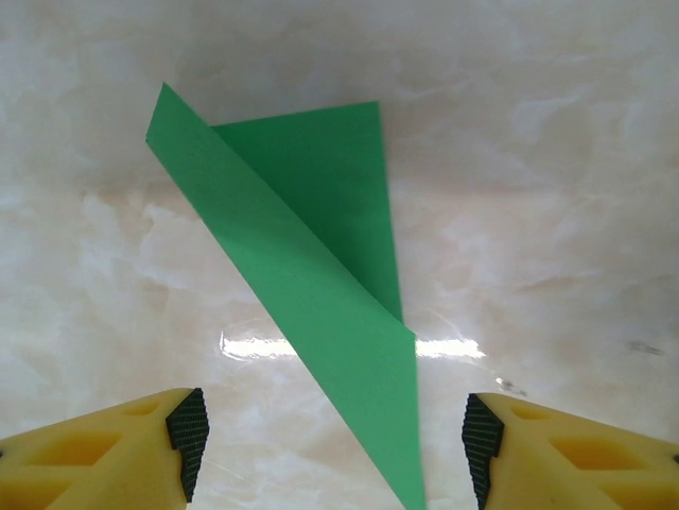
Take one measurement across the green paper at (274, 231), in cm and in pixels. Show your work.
Real size ≈ 16.0 cm
Edge pixels: (181, 99), (418, 434)
Apparent size = √((418 − 181)² + (434 − 99)²) = 410 px
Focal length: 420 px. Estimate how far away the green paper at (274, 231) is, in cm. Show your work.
Depth = focal length × real size ÷ apparent size = 420 × 16.0 ÷ 410 = 16.4 cm
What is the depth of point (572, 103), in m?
0.139
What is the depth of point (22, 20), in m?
0.131
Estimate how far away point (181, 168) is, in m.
0.143
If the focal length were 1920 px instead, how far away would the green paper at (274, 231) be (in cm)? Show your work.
Depth = focal length × real size ÷ apparent size = 1920 × 16.0 ÷ 410 = 74.9 cm
